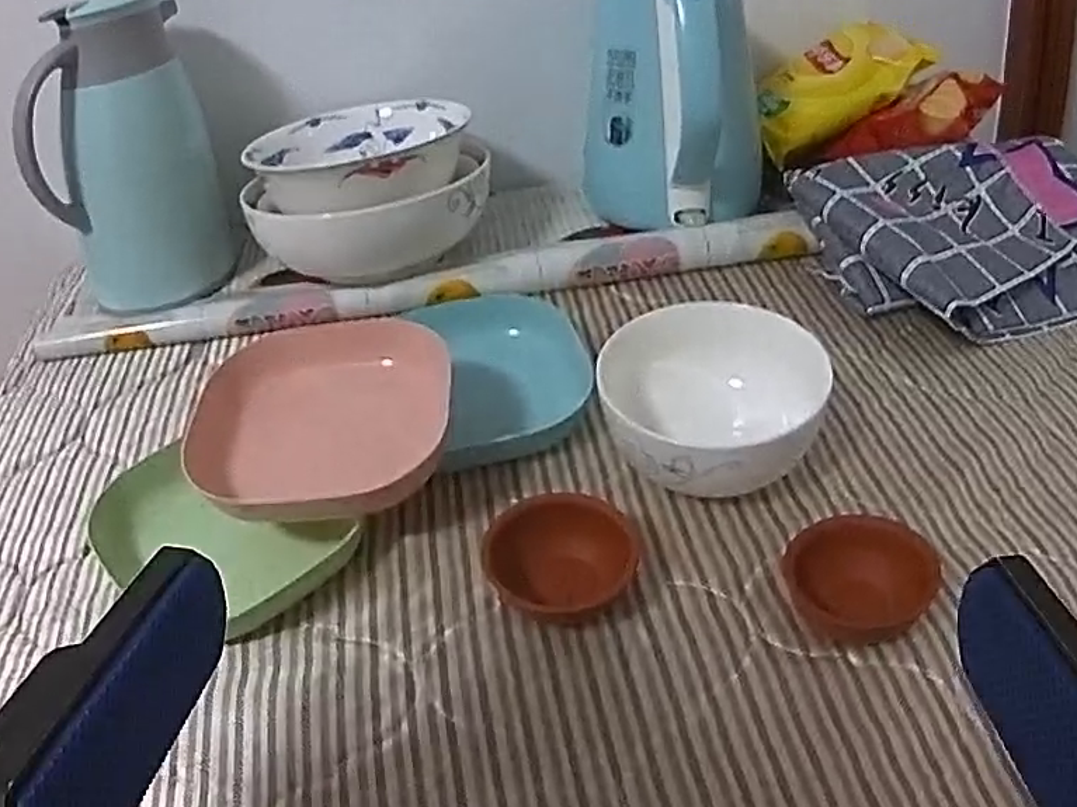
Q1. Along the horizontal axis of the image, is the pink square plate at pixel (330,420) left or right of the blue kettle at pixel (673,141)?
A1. left

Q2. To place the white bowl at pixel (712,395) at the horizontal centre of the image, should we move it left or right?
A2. left

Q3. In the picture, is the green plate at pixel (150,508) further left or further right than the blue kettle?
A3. left

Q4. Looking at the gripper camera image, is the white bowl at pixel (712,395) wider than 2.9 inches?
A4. yes

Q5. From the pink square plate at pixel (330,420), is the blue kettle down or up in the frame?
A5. up

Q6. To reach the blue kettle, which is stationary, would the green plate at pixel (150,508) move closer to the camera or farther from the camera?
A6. farther

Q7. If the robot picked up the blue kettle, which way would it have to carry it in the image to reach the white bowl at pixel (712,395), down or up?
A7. down

